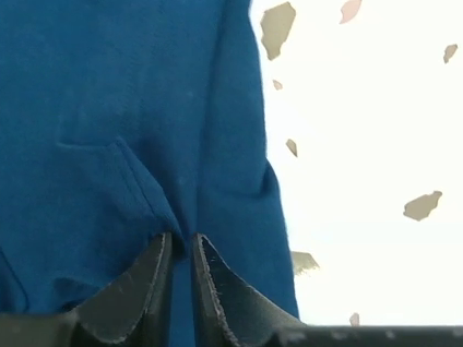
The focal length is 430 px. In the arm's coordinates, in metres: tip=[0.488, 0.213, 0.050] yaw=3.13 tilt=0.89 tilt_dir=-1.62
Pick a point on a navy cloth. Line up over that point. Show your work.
Navy cloth: at (23, 90)
Going straight down, the gripper lands at: (179, 241)
Error right in the image ≈ -0.061 m
Error up in the image ≈ 0.058 m
Image right, in the arm's axes = (cos(yaw), sin(yaw)) = (cos(3.13), sin(3.13)) = (-1.000, 0.012)
Image up, in the arm's axes = (-sin(yaw), cos(yaw)) = (-0.012, -1.000)
Move = error right × image right + error up × image up = -0.061 × (-1.000, 0.012) + 0.058 × (-0.012, -1.000) = (0.060, -0.059) m
Goal = tip + move = (0.488, 0.213) + (0.060, -0.059) = (0.548, 0.154) m
Distance to move = √(0.060² + (-0.059)²) = 0.084 m
Already lined up (within 0.02 m)? 0.084 ≥ 0.02, so no
